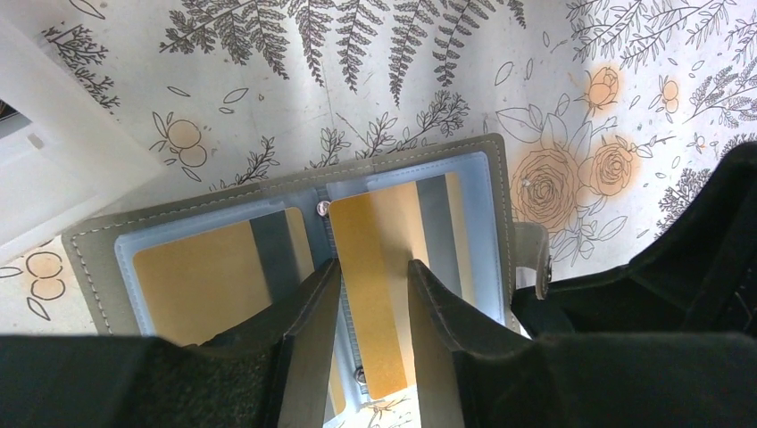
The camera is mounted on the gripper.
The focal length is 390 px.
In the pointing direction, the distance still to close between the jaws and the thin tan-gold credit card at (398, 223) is 1.2 centimeters.
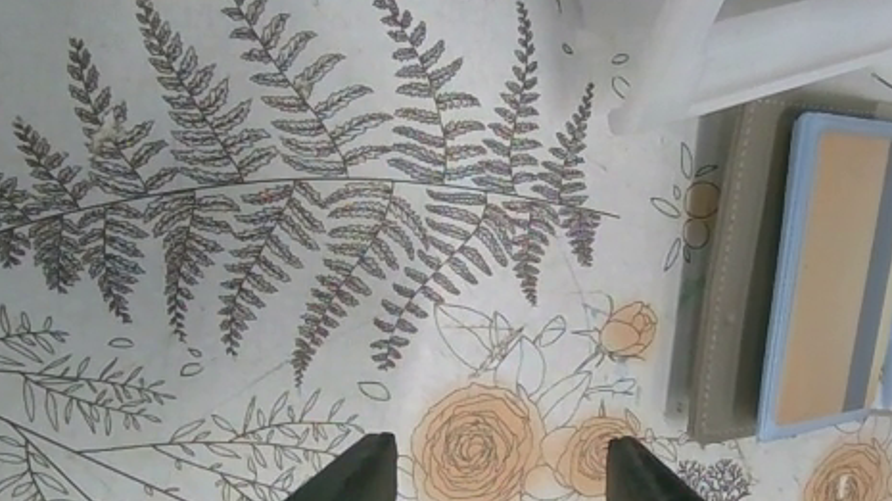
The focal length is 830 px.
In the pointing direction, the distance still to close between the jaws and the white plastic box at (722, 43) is 8.7 centimeters.
